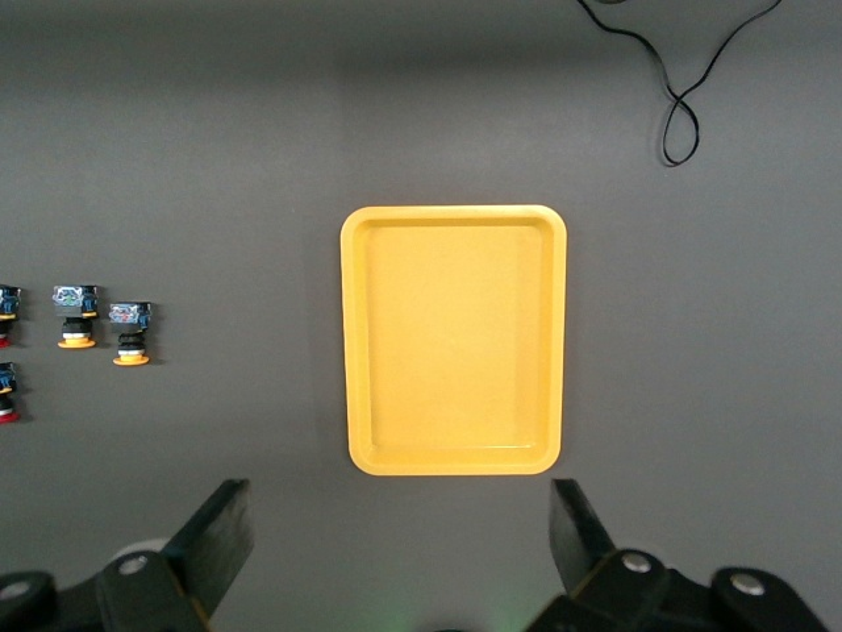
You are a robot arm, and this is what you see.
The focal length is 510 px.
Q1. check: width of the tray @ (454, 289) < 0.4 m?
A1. yes

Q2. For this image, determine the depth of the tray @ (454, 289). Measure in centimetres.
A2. about 63.5 cm

